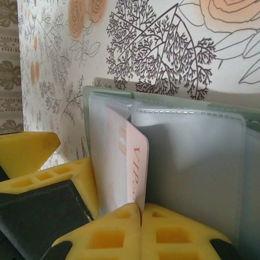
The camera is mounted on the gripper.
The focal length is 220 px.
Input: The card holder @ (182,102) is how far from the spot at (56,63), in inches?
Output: 7 in
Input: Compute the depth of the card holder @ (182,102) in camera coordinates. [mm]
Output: 86 mm
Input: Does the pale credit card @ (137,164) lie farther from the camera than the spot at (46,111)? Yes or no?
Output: no
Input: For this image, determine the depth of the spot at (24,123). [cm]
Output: 49 cm
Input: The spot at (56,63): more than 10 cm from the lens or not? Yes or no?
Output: yes
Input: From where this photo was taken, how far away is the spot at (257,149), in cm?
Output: 6 cm
